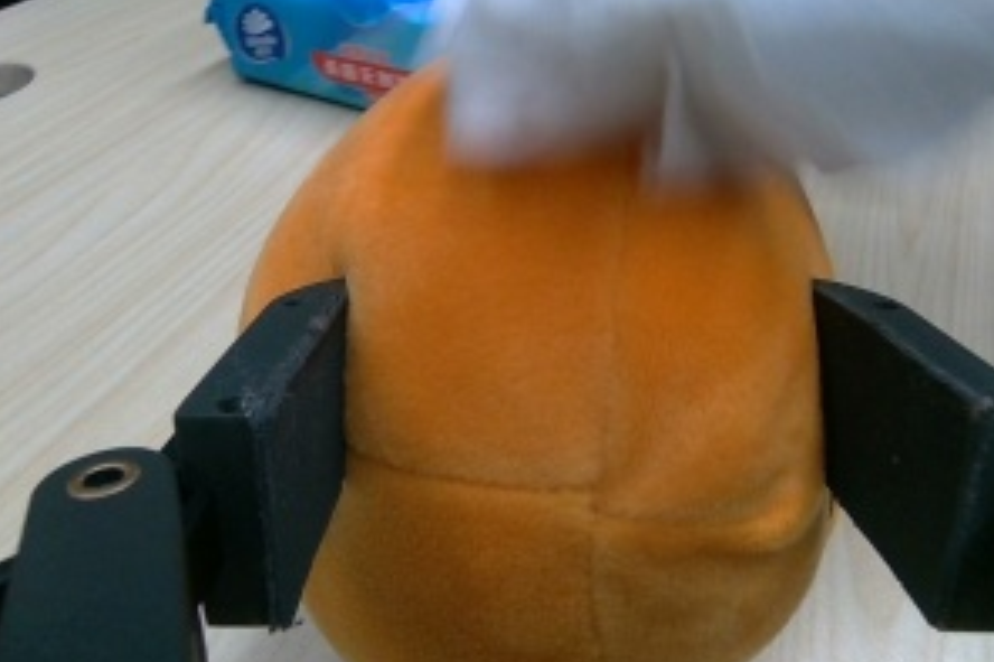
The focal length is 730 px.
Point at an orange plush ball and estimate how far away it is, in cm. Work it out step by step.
Position in the image: (559, 415)
Opposite edges: (347, 374), (817, 374)
Size in pixels = 817 - 347 = 470 px
Physical size: about 5.7 cm
Distance from the camera = focal length * physical size / size in pixels = 730 * 5.7 / 470 = 8.9 cm
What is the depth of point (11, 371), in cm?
22.9
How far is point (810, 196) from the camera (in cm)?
29.8
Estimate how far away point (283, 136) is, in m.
0.338
